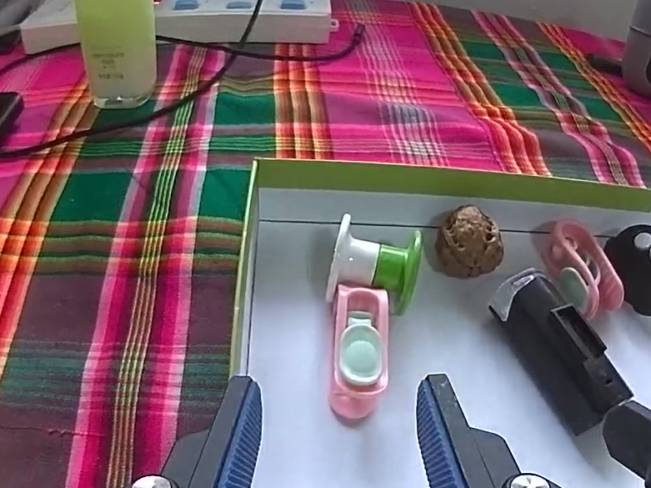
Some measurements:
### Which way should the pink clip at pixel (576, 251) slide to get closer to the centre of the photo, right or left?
left

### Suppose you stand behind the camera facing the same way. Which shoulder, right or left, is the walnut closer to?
right

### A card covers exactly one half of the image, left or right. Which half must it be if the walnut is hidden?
right

